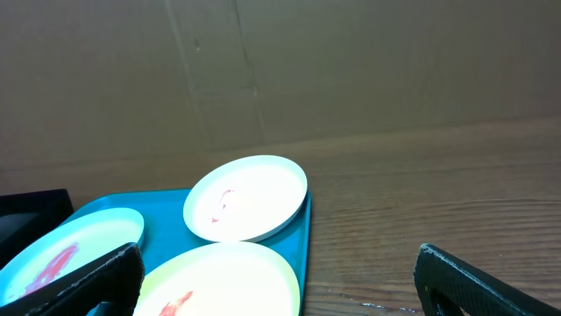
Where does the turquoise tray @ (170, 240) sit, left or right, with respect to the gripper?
left
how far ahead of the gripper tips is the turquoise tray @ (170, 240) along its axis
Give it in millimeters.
243 millimeters
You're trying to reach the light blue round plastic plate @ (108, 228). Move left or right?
left
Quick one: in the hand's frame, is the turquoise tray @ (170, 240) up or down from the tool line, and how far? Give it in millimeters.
down by 202 millimeters
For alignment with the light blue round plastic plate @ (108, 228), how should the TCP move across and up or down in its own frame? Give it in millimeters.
left by 270 millimeters / down by 217 millimeters
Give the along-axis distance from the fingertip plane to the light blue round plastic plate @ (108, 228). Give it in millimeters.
284 millimeters
